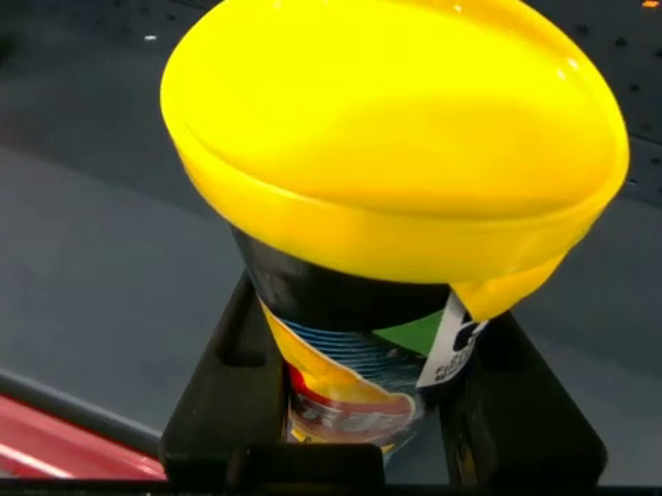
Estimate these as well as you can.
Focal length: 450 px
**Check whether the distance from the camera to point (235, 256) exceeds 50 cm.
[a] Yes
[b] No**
b

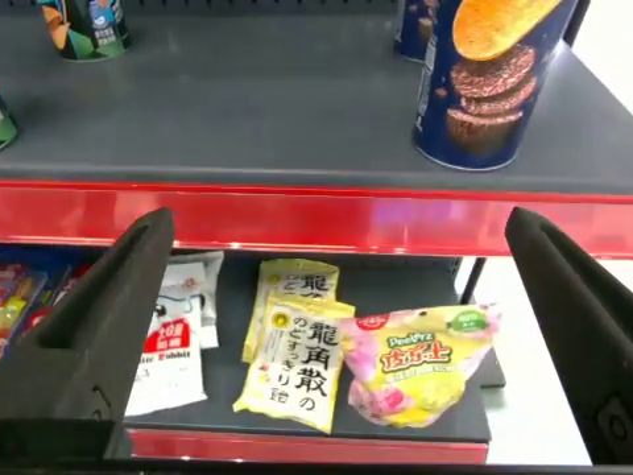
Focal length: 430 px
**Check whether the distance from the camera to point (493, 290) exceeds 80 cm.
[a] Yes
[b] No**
a

